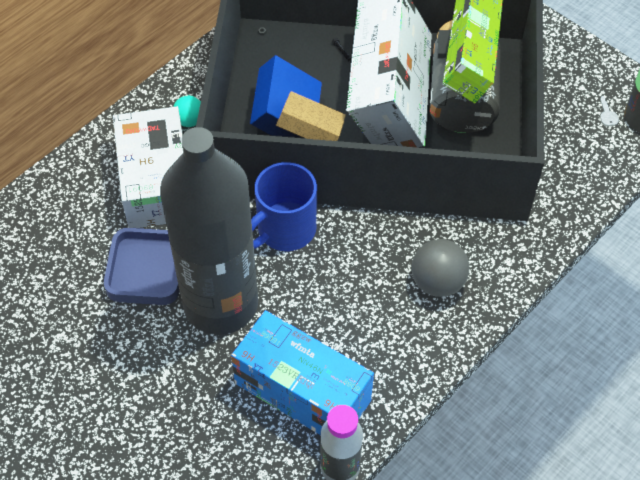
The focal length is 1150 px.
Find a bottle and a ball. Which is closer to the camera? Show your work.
Bottle: at (210, 235), depth ≈ 113.3 cm
Ball: at (188, 110), depth ≈ 144.0 cm
Depths: 113.3 < 144.0
Closer: bottle
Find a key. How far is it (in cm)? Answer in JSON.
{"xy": [608, 115], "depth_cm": 148.0}
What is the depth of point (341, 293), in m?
1.342
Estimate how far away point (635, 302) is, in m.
2.087
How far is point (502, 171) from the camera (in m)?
1.316
